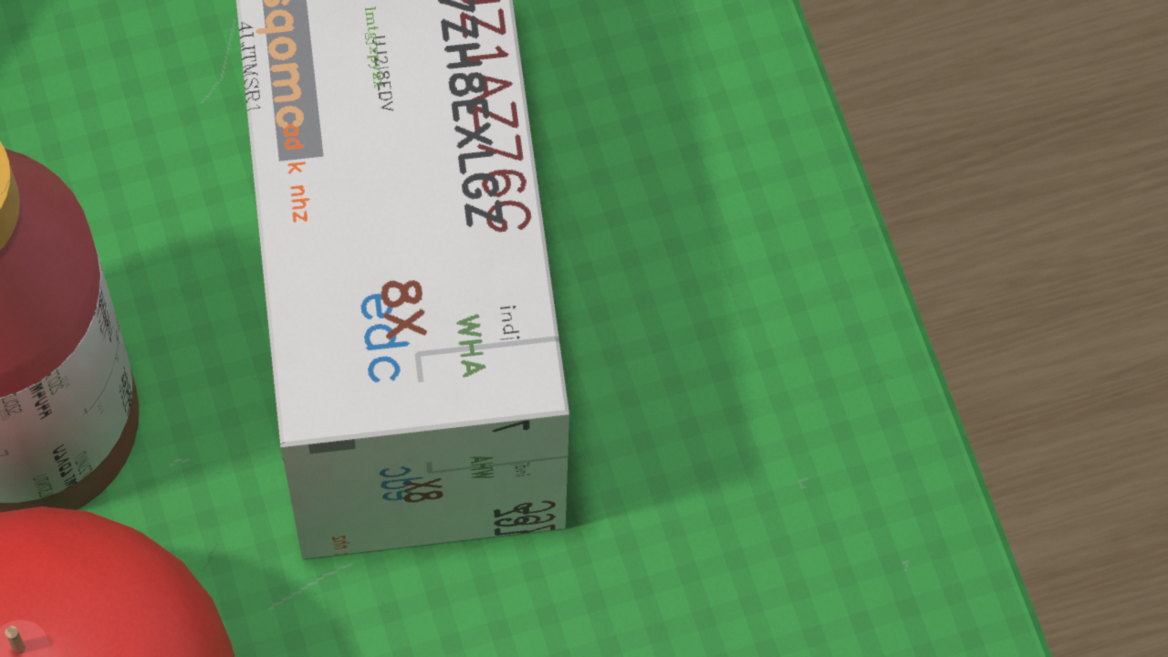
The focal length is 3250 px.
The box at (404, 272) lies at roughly 68 centimeters from the camera.
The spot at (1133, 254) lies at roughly 173 centimeters from the camera.
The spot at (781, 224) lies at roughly 76 centimeters from the camera.
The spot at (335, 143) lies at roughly 69 centimeters from the camera.
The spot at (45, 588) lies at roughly 65 centimeters from the camera.
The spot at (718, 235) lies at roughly 76 centimeters from the camera.
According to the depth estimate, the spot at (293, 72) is 70 centimeters from the camera.
